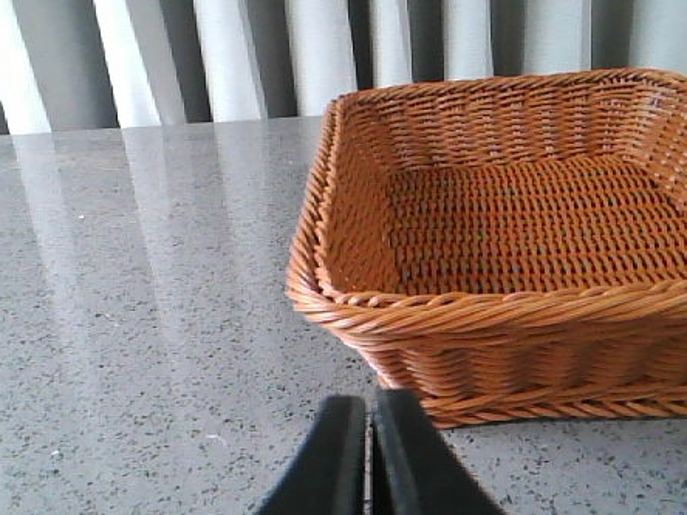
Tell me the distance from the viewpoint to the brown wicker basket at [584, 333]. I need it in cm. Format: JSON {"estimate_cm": 25}
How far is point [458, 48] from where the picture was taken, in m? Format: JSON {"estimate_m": 0.74}
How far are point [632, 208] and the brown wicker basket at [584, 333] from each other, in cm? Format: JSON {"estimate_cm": 23}
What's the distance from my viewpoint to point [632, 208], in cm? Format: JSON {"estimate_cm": 45}
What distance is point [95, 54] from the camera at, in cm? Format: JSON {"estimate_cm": 79}
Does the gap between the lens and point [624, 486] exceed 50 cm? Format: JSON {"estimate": false}
